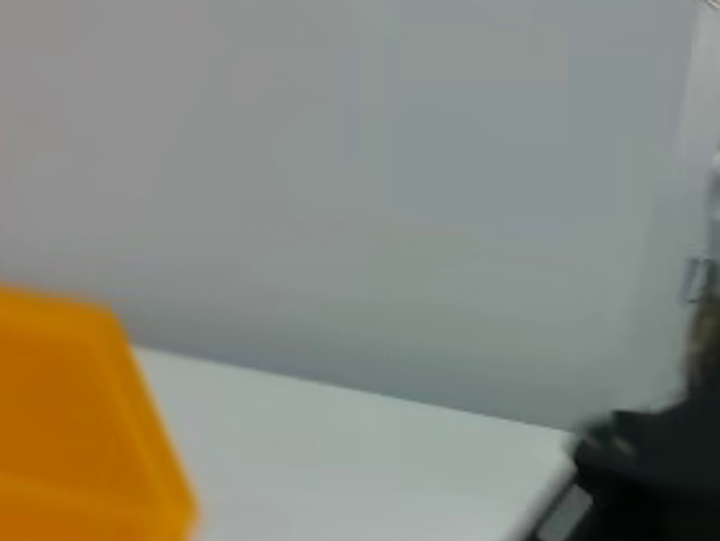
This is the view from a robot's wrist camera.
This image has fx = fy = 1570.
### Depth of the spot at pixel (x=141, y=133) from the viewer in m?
0.824 meters.

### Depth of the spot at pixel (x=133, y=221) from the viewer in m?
0.835 meters.

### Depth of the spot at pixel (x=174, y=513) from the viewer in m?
0.494 meters.

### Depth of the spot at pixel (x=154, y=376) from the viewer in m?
0.781 meters.

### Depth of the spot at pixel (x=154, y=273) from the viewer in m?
0.841 meters.

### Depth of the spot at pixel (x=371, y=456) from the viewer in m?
0.722 meters.

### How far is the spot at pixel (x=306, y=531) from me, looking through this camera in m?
0.638 meters.

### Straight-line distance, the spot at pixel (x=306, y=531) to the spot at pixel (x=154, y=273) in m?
0.245 meters.

